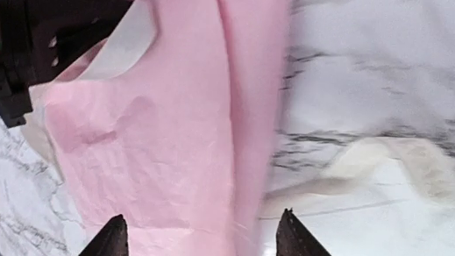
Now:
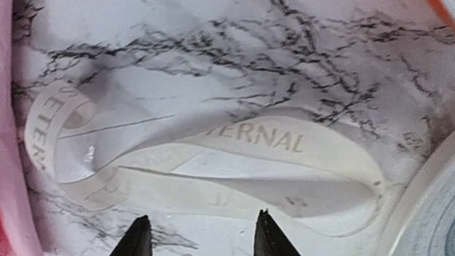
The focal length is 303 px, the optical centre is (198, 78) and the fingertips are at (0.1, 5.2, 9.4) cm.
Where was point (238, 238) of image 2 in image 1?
out of view
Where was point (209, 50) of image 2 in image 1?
[442, 144]
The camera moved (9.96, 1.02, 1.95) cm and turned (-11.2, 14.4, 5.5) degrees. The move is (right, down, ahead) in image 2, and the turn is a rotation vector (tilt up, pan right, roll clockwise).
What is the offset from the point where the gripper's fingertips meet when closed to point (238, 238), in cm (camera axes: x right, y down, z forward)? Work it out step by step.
Same point in image 1: out of view, so can't triangulate
Estimated depth ≈ 16.1 cm
Right of the camera ≈ 2.3 cm
Down from the camera ≈ 9.4 cm
From the fingertips = (right, down, depth) − fingertips = (2.3, 9.4, 16.1) − (0.1, 5.2, 9.4) = (2.2, 4.2, 6.7) cm
Between the fingers? no
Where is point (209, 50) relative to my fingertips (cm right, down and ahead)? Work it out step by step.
Same point in image 1: (442, 144)
Lens distortion: too large to triangulate
Estimated depth ≈ 14.7 cm
Right of the camera = (x − centre x) × depth / focal length = (209 − 198) × 14.7 / 303 = 0.5 cm
Down from the camera = (y − centre y) × depth / focal length = (50 − 78) × 14.7 / 303 = -1.4 cm
From the fingertips = (right, down, depth) − fingertips = (0.5, -1.4, 14.7) − (0.1, 5.2, 9.4) = (0.4, -6.6, 5.3) cm
Between the fingers? no
